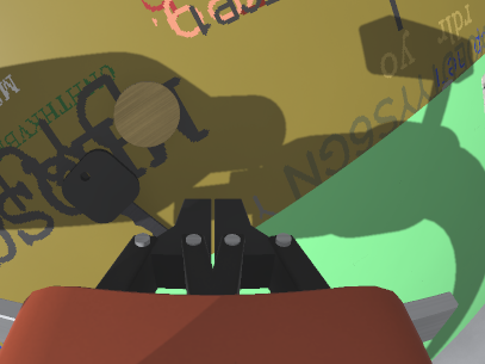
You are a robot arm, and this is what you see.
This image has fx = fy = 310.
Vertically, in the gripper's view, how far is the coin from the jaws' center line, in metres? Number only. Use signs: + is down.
-0.034
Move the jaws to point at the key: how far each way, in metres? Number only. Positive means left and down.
0.043, -0.005
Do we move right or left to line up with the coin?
left
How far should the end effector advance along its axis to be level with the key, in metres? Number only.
0.008
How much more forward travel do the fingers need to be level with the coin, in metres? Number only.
0.017
